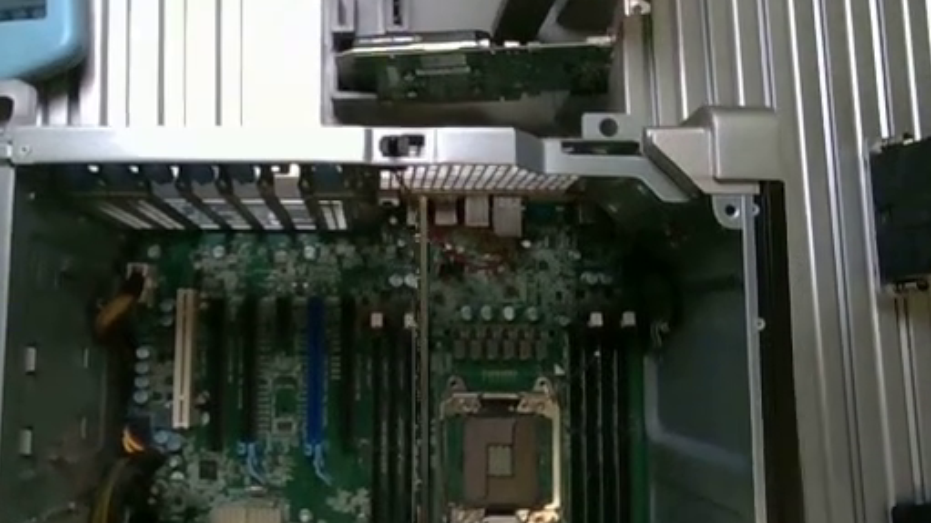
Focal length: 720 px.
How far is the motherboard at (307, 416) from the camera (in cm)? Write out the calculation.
True size ≈ 32.1 cm
Edge pixels: (126, 424), (639, 404)
Apparent size = √((639 - 126)² + (424 - 404)²) = 513 px
Distance from the camera = focal length × true size / apparent size = 720 × 32.1 / 513 = 45.1 cm
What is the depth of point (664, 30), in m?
0.496
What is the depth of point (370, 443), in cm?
45.0
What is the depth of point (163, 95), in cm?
49.2
